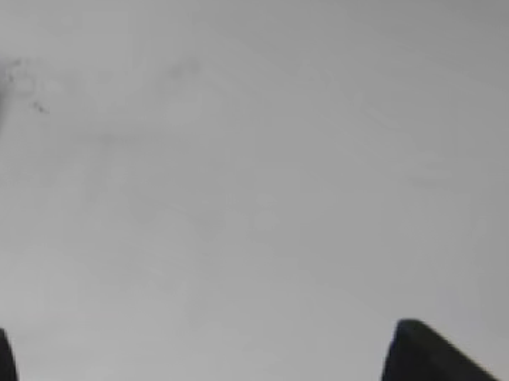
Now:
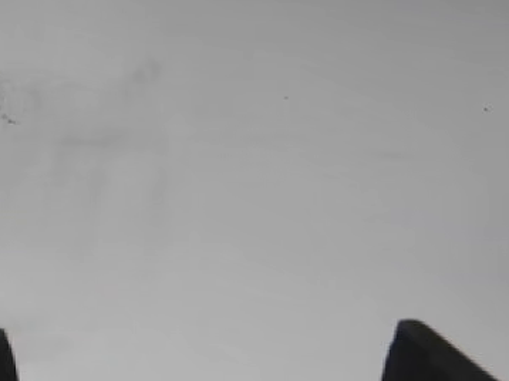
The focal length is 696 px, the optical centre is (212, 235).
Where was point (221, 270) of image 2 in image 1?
[242, 287]
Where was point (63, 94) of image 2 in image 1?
[96, 91]
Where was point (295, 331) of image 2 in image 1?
[312, 357]
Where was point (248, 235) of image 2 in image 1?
[272, 252]
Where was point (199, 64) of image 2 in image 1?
[235, 70]
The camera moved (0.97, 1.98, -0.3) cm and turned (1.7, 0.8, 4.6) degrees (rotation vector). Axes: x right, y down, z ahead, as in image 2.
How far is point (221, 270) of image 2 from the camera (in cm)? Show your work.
Same point in image 1: (242, 287)
Lens distortion: small
Corrected for the turn = (242, 287) rotated by (-1.7, -0.8, -4.6) degrees = (237, 306)
Shift in y = 306 - 270 = 36 px
Pixels from centre = 306 - 235 = 71 px
Depth = (focal length * move down - pixels from centre * move ahead) / shift = (696 * 1.98 - 71 * (-0.3)) / 36 = (1378.08 - (-21.3)) / 36 = 1399.38 / 36 = 38.9 cm
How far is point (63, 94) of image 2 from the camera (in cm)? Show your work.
Same point in image 1: (96, 91)
Lens distortion: small
Corrected for the turn = (96, 91) rotated by (-1.7, -0.8, -4.6) degrees = (76, 122)
Shift in y = 122 - 94 = 28 px
Pixels from centre = 122 - 235 = -113 px
Depth = (focal length * move down - pixels from centre * move ahead) / shift = (696 * 1.98 - (-113) * (-0.3)) / 28 = (1378.08 - 33.9) / 28 = 1344.18 / 28 = 48.0 cm
